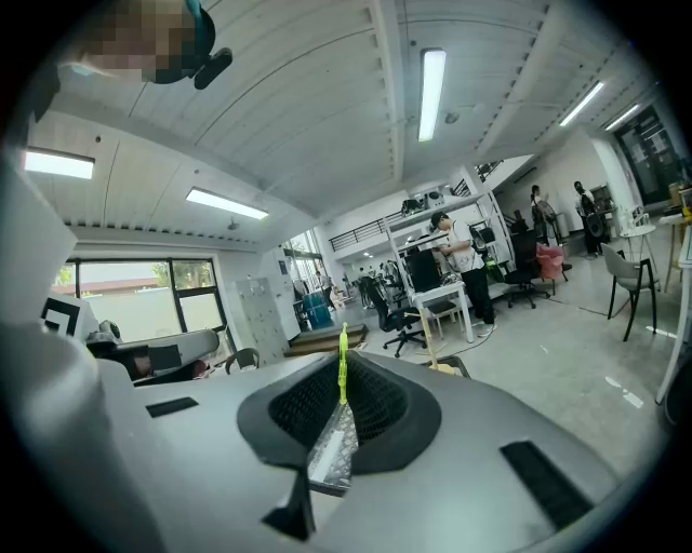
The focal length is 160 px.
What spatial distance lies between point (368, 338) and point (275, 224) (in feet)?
9.732

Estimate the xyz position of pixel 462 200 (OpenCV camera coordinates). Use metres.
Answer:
(1.911, -1.211, 2.241)

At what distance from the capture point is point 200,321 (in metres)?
2.335

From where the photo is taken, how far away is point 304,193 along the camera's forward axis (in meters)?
2.576

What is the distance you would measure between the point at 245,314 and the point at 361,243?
3.809m

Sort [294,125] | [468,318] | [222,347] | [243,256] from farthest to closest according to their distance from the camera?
1. [243,256]
2. [222,347]
3. [468,318]
4. [294,125]

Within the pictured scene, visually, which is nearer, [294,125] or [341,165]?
[294,125]

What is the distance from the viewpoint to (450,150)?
2.277 meters

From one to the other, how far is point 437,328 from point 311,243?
4577mm

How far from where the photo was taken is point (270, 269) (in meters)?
4.195

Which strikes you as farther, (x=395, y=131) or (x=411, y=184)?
(x=411, y=184)

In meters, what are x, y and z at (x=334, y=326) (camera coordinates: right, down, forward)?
(-0.286, 1.247, 3.672)

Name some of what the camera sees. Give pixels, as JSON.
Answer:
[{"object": "stick", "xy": [344, 367]}]

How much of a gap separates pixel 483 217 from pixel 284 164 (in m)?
3.232

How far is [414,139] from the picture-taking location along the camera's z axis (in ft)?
6.270

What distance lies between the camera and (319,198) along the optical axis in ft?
9.383

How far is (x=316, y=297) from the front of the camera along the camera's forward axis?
4.286m

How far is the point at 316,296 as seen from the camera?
4.289 meters
